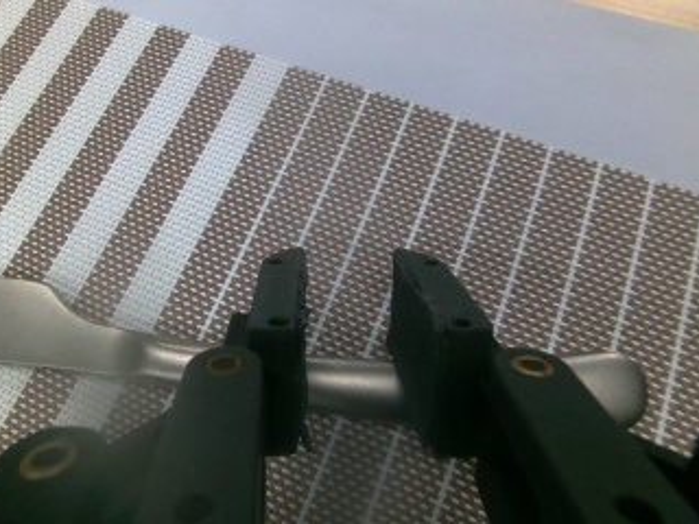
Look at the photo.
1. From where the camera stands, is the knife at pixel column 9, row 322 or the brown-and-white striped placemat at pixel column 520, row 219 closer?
the knife
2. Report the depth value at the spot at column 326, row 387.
~88 mm
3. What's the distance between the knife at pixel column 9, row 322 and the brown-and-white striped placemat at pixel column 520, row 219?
~119 mm
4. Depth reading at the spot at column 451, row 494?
~101 mm
